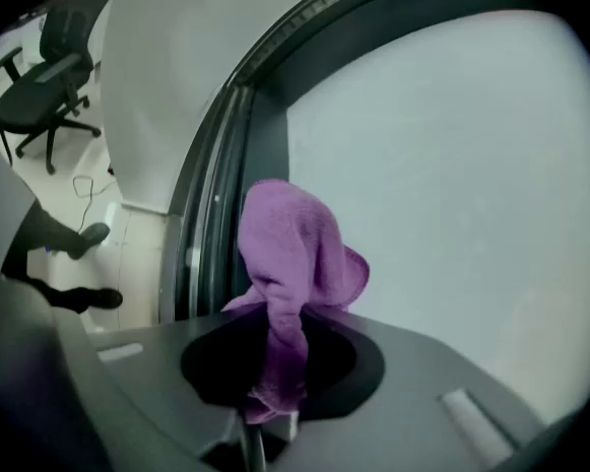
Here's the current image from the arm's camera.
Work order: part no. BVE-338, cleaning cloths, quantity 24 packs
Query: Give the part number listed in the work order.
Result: BVE-338
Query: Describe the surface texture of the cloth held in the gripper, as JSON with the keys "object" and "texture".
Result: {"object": "cloth", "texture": "soft and fuzzy"}
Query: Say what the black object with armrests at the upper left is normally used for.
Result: Sitting on
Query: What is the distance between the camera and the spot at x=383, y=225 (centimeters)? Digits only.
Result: 9.3
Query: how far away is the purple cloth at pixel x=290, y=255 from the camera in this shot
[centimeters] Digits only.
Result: 9.6
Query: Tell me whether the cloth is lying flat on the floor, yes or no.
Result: No
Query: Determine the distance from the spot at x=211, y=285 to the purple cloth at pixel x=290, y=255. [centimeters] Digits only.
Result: 5.3
